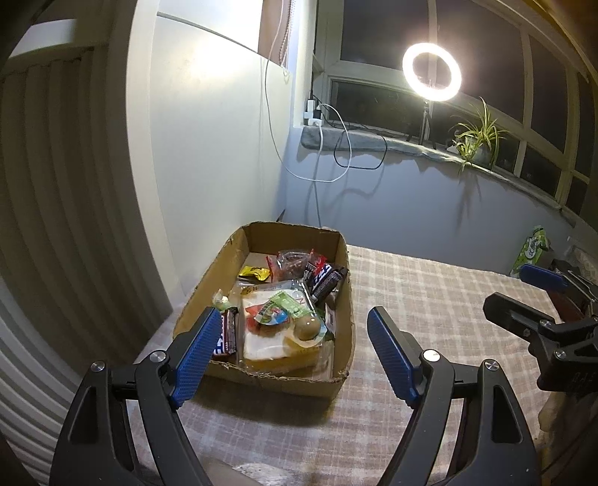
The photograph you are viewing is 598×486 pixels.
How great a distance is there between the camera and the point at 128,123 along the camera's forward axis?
0.508 ft

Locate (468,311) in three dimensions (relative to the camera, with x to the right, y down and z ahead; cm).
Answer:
(30.1, 11.0, 30.4)

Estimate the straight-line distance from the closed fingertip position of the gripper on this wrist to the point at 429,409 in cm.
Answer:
9.5

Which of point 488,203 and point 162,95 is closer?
point 162,95

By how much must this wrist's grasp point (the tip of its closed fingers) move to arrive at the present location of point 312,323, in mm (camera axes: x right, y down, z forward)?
(18, 41, 93)

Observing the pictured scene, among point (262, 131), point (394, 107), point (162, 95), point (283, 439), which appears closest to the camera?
point (283, 439)

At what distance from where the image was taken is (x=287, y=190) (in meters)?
0.861

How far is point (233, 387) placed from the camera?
0.205 m

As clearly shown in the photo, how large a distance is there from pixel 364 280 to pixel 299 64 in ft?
2.503

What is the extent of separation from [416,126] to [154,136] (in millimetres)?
1544

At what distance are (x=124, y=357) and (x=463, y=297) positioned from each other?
658mm

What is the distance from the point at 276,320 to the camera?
0.736ft

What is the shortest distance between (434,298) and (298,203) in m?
0.643

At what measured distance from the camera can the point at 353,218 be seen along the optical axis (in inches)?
33.66

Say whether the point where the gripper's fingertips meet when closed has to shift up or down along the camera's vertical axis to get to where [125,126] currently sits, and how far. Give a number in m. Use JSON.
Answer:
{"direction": "up", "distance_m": 0.153}

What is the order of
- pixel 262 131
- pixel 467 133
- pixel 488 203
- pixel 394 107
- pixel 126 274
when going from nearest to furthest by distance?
pixel 126 274 → pixel 262 131 → pixel 467 133 → pixel 488 203 → pixel 394 107

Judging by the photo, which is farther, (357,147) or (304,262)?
(357,147)

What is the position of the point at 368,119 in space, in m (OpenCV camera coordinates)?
(0.486, -0.842, 1.287)

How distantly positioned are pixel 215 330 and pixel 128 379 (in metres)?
0.051

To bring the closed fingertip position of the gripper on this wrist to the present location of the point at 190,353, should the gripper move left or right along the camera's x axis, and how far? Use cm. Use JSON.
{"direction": "left", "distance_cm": 4.0}

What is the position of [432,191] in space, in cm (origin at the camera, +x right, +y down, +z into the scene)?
(50.7, -20.7, 71.6)

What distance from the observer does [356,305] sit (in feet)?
1.054

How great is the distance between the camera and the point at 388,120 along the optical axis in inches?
48.99

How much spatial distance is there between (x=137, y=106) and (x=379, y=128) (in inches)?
58.70

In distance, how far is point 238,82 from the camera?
0.343 meters

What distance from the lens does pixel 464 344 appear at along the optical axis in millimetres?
250

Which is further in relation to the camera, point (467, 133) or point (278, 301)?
point (467, 133)
